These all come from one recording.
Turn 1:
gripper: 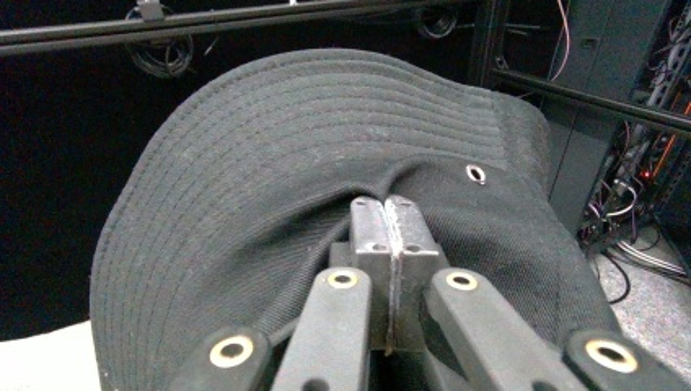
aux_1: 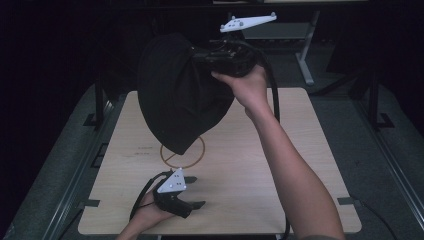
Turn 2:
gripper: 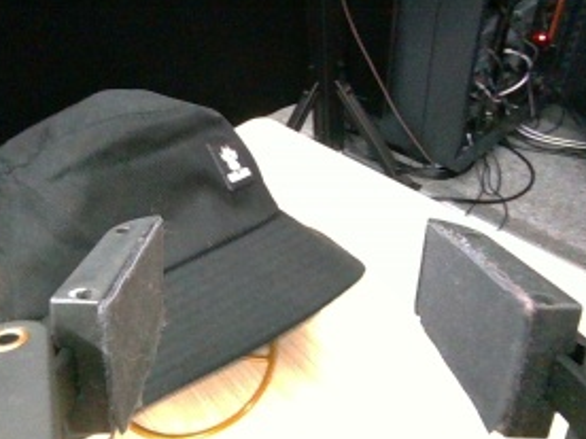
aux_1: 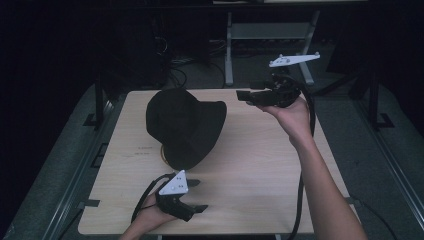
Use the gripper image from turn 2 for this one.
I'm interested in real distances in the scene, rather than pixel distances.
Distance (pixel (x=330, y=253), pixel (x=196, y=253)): 3.1in
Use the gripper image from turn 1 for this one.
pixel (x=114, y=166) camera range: 37.2in
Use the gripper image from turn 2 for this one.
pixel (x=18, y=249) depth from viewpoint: 8.6in
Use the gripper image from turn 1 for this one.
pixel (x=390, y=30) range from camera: 44.3in
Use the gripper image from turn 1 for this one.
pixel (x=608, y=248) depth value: 60.5in
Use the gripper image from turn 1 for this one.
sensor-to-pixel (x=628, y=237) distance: 58.5in
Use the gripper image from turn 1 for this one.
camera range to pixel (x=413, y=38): 46.4in
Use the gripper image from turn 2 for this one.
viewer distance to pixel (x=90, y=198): 8.6in
